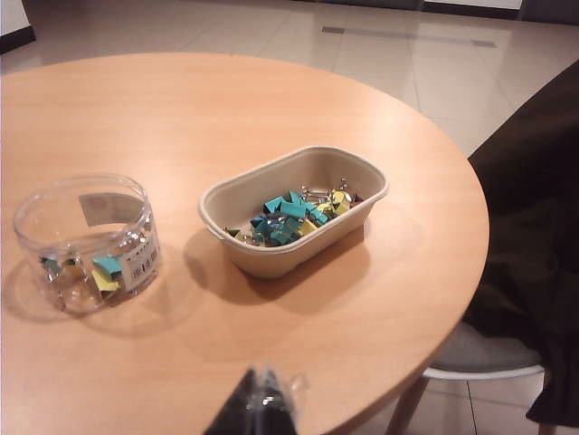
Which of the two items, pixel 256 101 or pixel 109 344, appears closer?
pixel 109 344

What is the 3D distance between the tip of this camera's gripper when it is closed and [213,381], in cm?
21.1

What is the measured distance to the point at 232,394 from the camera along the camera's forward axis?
0.279 metres

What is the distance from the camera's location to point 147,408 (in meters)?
0.270

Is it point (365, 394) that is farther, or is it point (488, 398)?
point (488, 398)

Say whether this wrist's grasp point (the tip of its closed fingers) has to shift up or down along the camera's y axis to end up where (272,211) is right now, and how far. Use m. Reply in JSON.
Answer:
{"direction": "up", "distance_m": 0.045}

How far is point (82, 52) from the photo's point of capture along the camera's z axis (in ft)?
9.964

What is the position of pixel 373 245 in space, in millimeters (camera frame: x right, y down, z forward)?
(75, 26, 406)

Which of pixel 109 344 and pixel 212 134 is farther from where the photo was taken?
pixel 212 134

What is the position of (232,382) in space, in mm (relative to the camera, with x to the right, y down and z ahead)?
(-45, 114, 286)

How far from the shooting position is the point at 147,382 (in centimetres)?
28.3

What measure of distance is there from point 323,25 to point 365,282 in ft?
13.071

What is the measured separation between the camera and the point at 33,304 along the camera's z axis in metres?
0.330

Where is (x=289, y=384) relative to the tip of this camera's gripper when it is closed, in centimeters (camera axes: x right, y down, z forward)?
(0.4, 7.8, 19.3)

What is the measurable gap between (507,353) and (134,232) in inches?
22.27

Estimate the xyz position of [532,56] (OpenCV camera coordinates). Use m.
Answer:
(1.960, -1.348, 3.437)

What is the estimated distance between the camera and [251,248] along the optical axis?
0.323 m

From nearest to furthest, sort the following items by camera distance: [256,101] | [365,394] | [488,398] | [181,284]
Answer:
[365,394]
[181,284]
[256,101]
[488,398]

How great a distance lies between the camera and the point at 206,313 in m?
0.331

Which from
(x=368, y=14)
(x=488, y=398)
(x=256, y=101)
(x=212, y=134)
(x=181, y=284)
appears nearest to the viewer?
(x=181, y=284)

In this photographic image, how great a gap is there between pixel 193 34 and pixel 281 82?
10.270 feet

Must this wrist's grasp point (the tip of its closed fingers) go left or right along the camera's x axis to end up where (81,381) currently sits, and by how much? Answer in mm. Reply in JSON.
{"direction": "left", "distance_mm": 138}

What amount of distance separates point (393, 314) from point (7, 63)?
3413mm

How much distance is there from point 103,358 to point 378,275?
232 mm

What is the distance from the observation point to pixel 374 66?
3.099 metres

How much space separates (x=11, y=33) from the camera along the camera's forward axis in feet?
9.703

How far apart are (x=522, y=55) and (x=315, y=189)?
376.0cm
